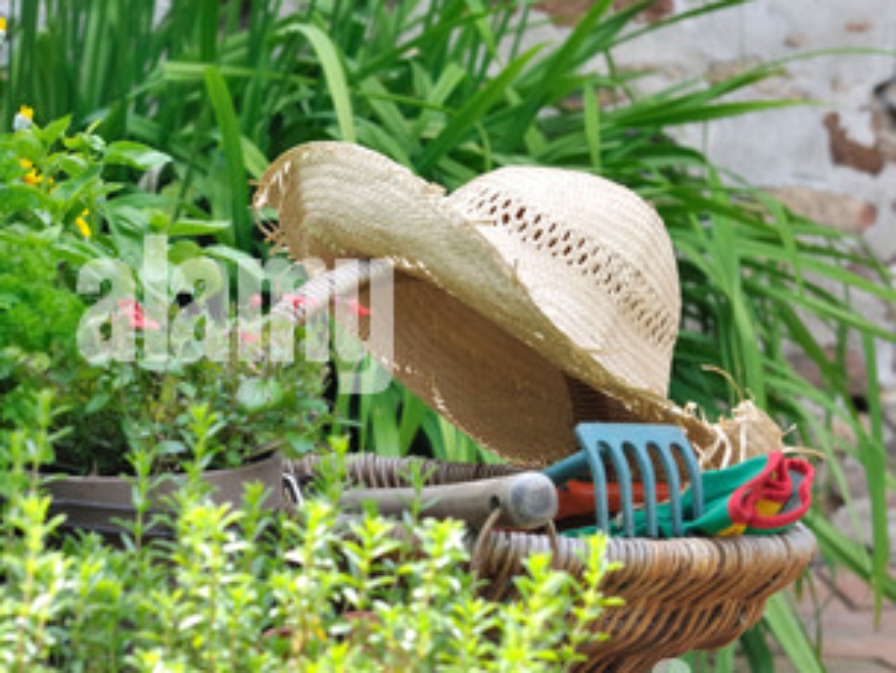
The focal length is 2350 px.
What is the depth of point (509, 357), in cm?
199.7
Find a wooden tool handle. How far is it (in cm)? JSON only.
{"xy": [468, 501], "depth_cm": 153.0}
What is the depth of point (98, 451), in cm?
160.6
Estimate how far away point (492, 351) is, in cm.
199.4
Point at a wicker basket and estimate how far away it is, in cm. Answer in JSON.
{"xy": [641, 580], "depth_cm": 155.4}
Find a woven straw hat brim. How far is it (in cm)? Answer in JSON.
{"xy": [462, 307], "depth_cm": 197.4}
